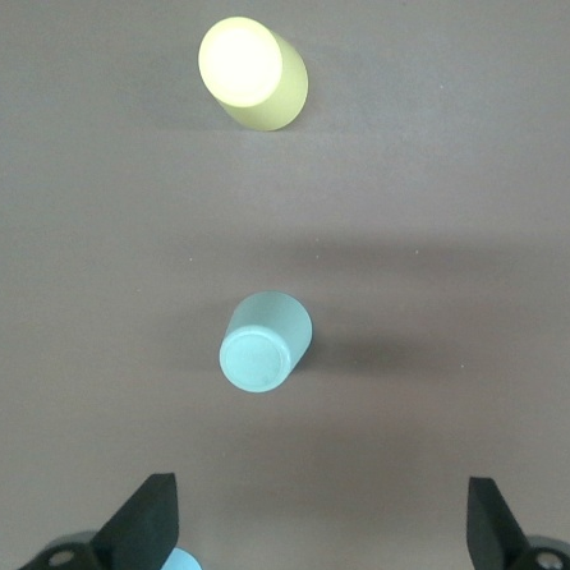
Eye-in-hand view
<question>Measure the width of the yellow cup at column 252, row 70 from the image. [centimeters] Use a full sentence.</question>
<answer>Side to side, the width of the yellow cup at column 252, row 70 is about 6.2 cm.</answer>
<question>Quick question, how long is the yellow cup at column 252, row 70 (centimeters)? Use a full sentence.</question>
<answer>Taking its longest dimension, the yellow cup at column 252, row 70 measures about 9.2 cm.</answer>
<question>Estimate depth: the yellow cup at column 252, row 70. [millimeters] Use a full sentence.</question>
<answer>The yellow cup at column 252, row 70 has a depth from the camera of 333 mm.</answer>
